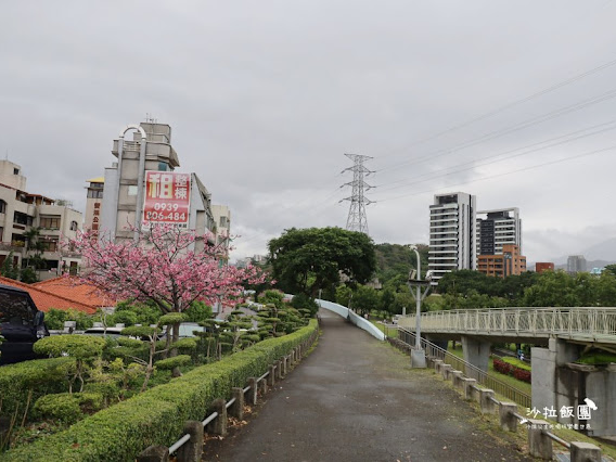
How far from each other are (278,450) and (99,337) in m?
3.76

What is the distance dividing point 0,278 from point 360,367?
14540 millimetres

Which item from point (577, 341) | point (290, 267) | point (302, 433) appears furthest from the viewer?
point (290, 267)

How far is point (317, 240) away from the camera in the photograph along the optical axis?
42.4 metres

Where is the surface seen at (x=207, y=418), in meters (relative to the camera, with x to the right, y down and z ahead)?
(-1.83, 3.41, 7.93)

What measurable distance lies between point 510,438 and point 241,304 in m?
12.5

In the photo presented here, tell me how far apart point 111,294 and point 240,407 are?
7756mm

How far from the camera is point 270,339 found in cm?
1657

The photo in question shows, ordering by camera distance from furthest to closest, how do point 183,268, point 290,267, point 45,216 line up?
1. point 45,216
2. point 290,267
3. point 183,268

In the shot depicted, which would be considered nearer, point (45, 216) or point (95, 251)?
point (95, 251)

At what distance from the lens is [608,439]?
705 inches

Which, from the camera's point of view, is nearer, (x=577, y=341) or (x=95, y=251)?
(x=95, y=251)

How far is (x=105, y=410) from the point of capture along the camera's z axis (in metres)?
5.79

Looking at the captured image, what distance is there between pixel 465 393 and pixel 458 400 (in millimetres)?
402

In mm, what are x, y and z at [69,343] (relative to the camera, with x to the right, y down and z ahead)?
(-3936, 1858, 7147)

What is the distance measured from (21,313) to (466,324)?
23530 mm

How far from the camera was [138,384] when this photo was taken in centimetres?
1030

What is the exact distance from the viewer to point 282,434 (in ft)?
28.0

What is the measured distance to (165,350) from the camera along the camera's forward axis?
444 inches

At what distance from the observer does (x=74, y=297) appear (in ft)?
66.5

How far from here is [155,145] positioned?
121 feet

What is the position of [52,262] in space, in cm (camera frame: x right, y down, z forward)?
(-2966, 373, 5016)

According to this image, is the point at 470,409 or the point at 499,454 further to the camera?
the point at 470,409
